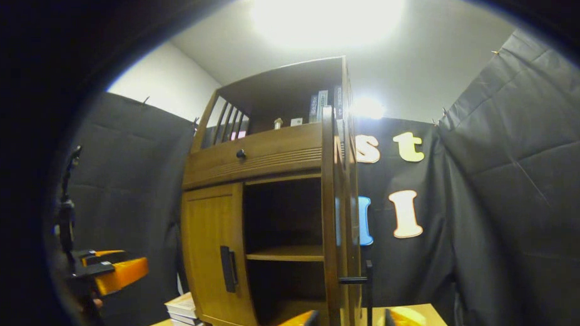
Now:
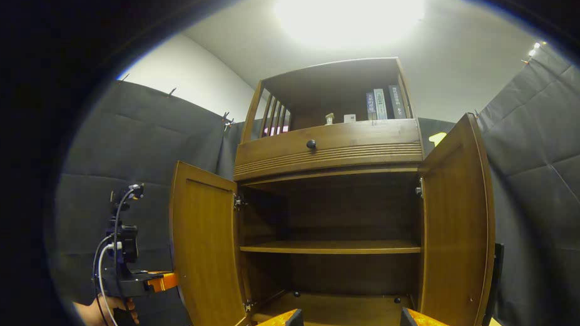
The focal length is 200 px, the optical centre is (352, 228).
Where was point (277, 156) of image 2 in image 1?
[216, 166]
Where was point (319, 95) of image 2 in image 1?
[275, 99]
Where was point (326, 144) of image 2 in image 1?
[257, 152]
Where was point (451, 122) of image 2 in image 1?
[419, 121]
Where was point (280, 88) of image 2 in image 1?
[235, 95]
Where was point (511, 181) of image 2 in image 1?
[475, 181]
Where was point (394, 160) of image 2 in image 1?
[314, 165]
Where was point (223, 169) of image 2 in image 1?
hidden
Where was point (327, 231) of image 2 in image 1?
[275, 235]
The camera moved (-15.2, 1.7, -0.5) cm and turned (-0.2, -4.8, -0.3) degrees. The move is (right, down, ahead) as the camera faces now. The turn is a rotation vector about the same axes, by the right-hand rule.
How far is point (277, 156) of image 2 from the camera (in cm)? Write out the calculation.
Same point in image 1: (216, 166)
Lens distortion: too large to triangulate
Depth: about 50.2 cm
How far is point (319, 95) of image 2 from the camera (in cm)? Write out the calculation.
Same point in image 1: (275, 99)
Lens distortion: too large to triangulate
Depth: about 72.3 cm
